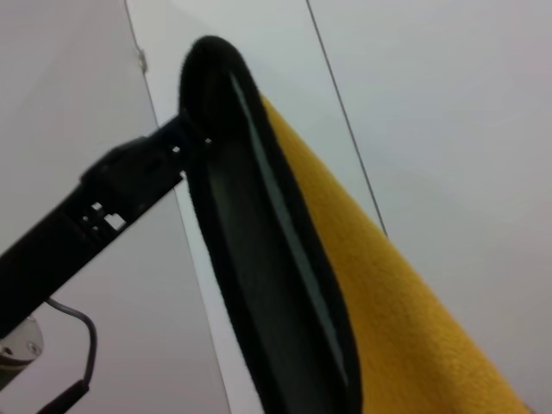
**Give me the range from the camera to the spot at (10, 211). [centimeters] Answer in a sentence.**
From where the picture was taken, the spot at (10, 211) is about 75.9 cm away.

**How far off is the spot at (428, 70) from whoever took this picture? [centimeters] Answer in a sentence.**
The estimated depth of the spot at (428, 70) from the camera is 55.5 cm.

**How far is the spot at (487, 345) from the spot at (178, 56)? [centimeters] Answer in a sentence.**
Measured point to point, the spot at (487, 345) and the spot at (178, 56) are 66.7 cm apart.

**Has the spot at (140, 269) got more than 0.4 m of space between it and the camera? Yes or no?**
yes

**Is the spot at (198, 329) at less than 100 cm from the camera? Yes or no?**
yes

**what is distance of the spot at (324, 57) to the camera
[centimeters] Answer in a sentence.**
The camera is separated from the spot at (324, 57) by 65.7 cm.

